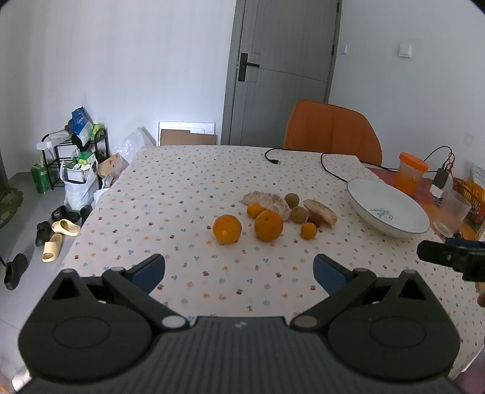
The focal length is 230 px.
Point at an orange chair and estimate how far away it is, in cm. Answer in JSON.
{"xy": [330, 131], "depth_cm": 87.2}
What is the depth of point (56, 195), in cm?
151.0
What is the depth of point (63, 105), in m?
1.38
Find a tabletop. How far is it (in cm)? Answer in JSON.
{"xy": [170, 188], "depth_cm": 41.2}
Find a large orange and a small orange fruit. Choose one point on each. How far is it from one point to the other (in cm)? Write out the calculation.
Large orange: pixel (226, 228), depth ≈ 29.3 cm
Small orange fruit: pixel (309, 231), depth ≈ 32.2 cm
Gap across the image ≈ 11.9 cm
Depth gap = 32.2 − 29.3 = 2.9 cm
Straight-line distance = √(gap across the image² + depth gap²) = √(11.9² + 2.9²) = 12.2 cm
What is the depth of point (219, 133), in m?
1.79
